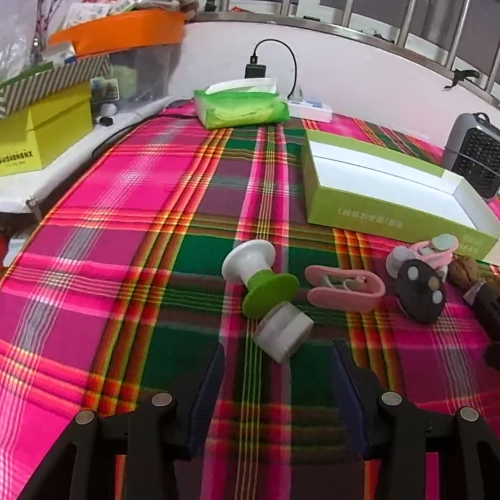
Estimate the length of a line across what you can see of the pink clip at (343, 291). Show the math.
True size: about 2.5 cm
Edges: (341, 310), (346, 269)
Size in the image = sqrt((346 - 341)^2 + (310 - 269)^2) = 41 px
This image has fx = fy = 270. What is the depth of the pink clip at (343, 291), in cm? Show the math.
Depth = focal length * true size / size in the image = 270 * 2.5 / 41 = 16.5 cm
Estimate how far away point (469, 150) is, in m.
0.292
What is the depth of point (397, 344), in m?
0.153
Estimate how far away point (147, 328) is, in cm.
13.6
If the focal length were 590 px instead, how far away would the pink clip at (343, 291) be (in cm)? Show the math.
Depth = focal length * true size / size in the image = 590 * 2.5 / 41 = 36.0 cm
